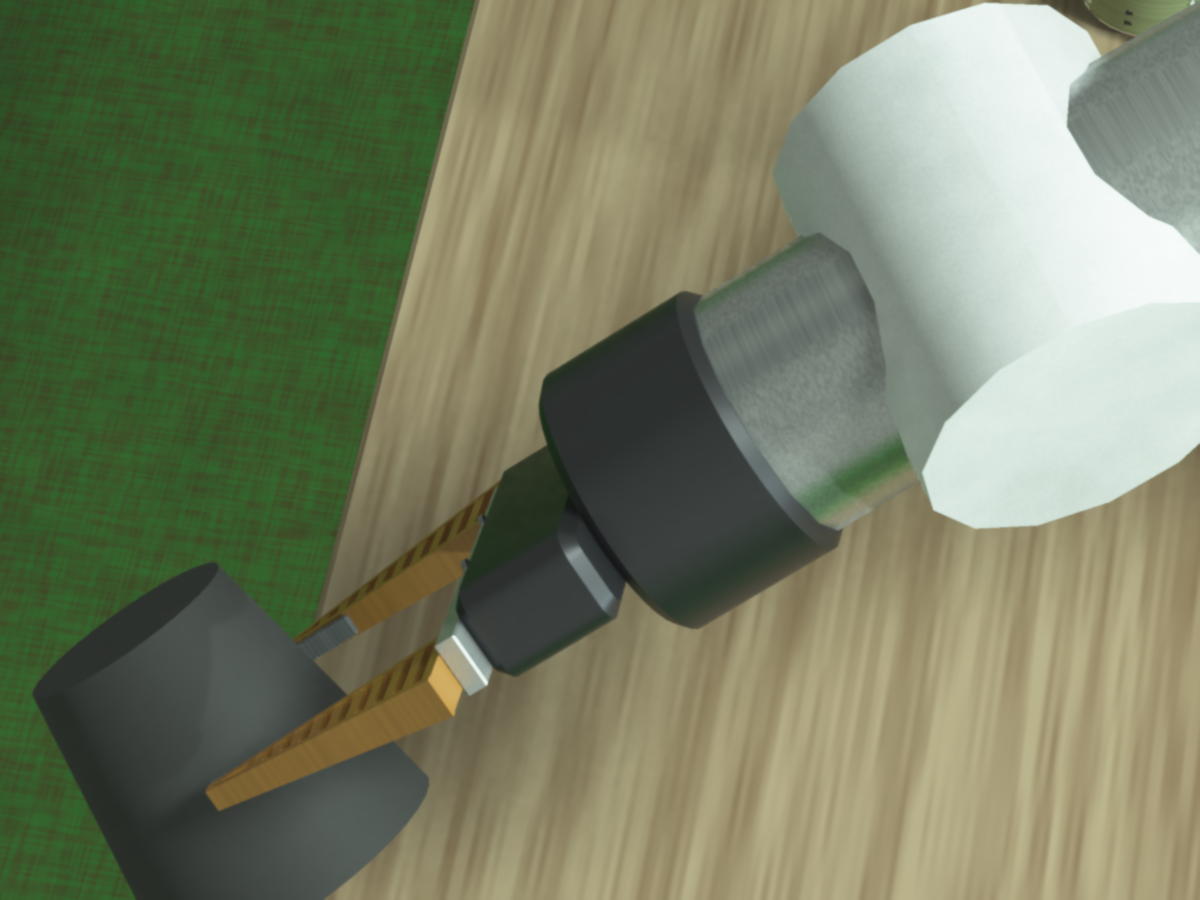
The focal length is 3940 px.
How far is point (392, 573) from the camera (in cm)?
105.8
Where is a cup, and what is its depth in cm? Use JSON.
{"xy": [200, 720], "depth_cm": 97.9}
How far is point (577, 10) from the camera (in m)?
1.327
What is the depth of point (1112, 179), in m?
0.919
